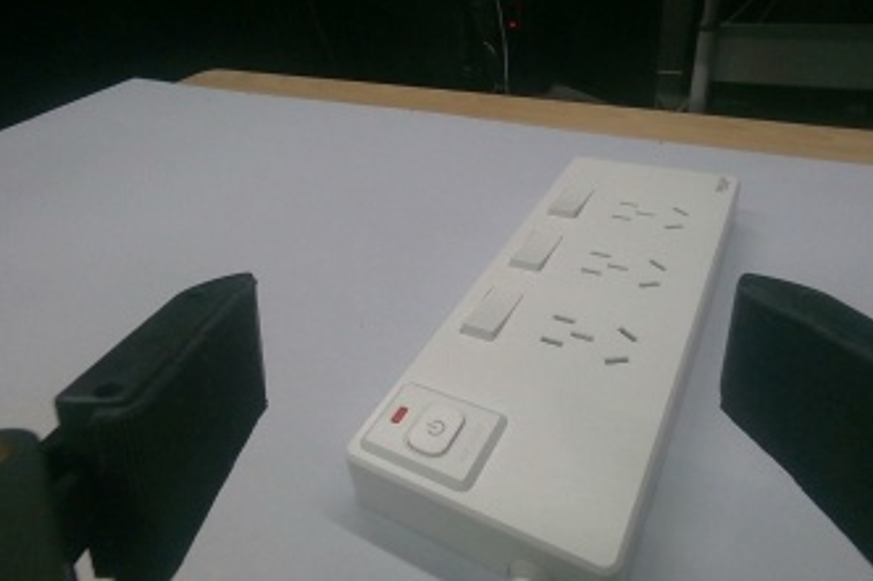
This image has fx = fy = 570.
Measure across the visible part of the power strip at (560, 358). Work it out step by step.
Physical size ≈ 8.3 cm
Endpoints: (442, 324), (677, 393)
Size in the image = √((677 − 442)² + (393 − 324)²) = 245 px
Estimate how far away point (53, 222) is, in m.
0.381
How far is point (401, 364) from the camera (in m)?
0.236
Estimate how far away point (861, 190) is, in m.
0.298
